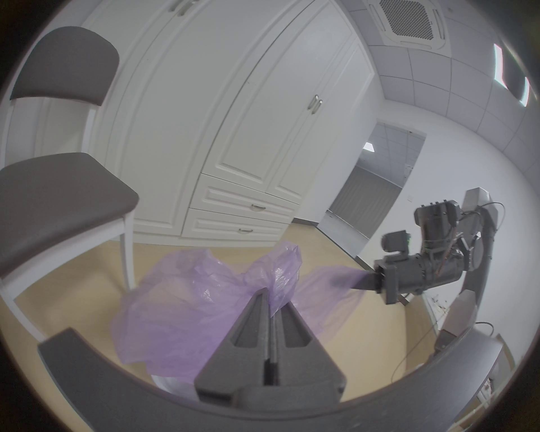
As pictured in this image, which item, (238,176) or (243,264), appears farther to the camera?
(243,264)

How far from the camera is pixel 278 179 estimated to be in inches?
34.20

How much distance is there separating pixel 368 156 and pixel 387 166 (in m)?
0.79

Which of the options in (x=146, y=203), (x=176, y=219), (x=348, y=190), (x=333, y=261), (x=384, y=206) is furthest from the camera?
(x=348, y=190)

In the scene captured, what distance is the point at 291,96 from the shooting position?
23.37 inches

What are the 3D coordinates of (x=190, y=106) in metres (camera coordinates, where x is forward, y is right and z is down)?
(0.418, -0.292, -0.409)

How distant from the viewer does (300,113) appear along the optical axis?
2.219ft

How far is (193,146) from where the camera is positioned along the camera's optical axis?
51.5cm

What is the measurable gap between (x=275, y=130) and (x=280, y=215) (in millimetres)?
587

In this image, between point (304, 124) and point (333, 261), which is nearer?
point (304, 124)

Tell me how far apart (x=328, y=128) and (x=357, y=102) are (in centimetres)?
39.5

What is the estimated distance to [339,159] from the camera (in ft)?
6.71

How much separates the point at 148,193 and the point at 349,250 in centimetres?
284.3

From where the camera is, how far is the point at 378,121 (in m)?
2.02

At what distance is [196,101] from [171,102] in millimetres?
93

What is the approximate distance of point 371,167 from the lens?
4805mm

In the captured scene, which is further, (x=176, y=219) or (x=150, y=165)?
(x=176, y=219)

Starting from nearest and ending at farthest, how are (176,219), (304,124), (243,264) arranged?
(176,219) < (304,124) < (243,264)

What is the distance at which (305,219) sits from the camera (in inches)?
94.95

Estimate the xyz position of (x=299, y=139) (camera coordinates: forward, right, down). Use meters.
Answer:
(0.774, 0.171, -0.449)

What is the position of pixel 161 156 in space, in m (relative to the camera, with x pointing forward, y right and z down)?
(0.462, -0.421, -0.233)

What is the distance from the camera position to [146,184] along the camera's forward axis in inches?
18.88

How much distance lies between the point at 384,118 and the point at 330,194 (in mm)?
1781
